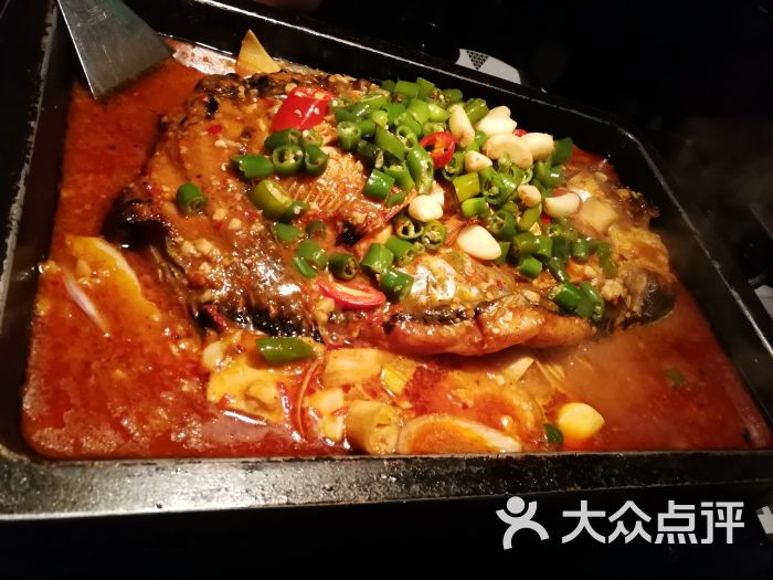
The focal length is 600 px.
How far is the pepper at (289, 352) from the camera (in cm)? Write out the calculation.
Edge pixels: (257, 350), (315, 350)
Actual size ≈ 2.3 cm
Size in pixels = 315 - 257 = 58 px
Distance = focal length · actual size / size in pixels = 600 · 2.3 / 58 = 23.8 cm
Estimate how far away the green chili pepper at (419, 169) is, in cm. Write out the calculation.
Edge pixels: (413, 145), (430, 189)
Actual size ≈ 2.4 cm
Size in pixels = √((430 - 413)² + (189 - 145)²) = 47 px
Distance = focal length · actual size / size in pixels = 600 · 2.4 / 47 = 30.6 cm
